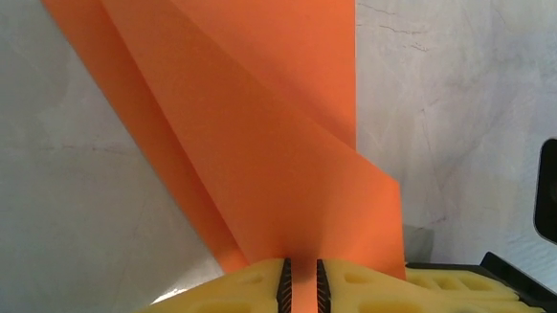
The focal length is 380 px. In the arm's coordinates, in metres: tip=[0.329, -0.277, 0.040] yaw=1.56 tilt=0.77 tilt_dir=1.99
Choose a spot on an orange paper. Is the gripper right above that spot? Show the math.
Orange paper: pixel (231, 86)
Where the gripper would land: (297, 273)
Offset right in the picture ≈ -0.016 m
Offset up in the picture ≈ 0.047 m
Picture right, in the arm's axes = (cos(yaw), sin(yaw)) = (cos(1.56), sin(1.56)) = (0.011, 1.000)
Picture up, in the arm's axes = (-sin(yaw), cos(yaw)) = (-1.000, 0.011)
Move = offset right × picture right + offset up × picture up = -0.016 × (0.011, 1.000) + 0.047 × (-1.000, 0.011) = (-0.047, -0.015) m
Goal = tip + move = (0.329, -0.277) + (-0.047, -0.015) = (0.282, -0.292) m
Distance to move = √((-0.047)² + (-0.015)²) = 0.049 m
Lined up (within 0.02 m)? 0.049 ≥ 0.02, so no
